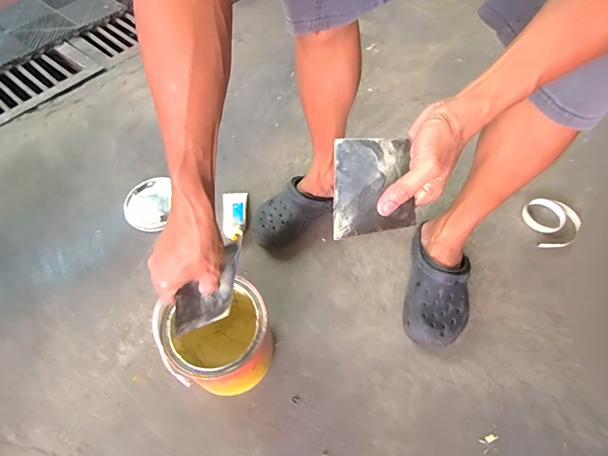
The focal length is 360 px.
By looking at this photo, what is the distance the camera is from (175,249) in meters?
0.367

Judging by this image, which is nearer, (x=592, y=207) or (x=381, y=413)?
(x=381, y=413)

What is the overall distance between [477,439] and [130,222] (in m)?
0.795

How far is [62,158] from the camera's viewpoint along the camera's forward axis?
2.972 feet

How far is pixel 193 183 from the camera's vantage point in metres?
0.341

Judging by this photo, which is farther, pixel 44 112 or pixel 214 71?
pixel 44 112

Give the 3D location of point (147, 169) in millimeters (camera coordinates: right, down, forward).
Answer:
(-395, -145, 869)

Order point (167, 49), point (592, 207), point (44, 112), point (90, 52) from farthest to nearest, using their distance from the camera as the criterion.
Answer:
point (90, 52) → point (44, 112) → point (592, 207) → point (167, 49)

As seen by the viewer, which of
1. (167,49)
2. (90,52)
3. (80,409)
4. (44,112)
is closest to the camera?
(167,49)

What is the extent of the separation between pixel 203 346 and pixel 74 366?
24.4 centimetres

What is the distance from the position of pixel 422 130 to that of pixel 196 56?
0.226 metres

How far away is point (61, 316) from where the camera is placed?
68.4 cm

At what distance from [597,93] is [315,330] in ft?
1.733

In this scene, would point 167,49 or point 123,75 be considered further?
point 123,75

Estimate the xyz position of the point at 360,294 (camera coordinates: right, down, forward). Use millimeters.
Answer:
(111, 133, 721)

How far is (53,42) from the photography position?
1.241m

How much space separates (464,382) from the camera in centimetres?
64.5

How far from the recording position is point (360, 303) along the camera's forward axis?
709 mm

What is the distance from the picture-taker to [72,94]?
43.18 inches

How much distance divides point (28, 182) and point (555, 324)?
1.207 metres

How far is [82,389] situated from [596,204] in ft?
3.664

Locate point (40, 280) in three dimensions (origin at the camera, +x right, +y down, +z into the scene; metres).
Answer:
(-0.560, 0.111, 0.720)

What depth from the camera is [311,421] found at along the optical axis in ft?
1.935
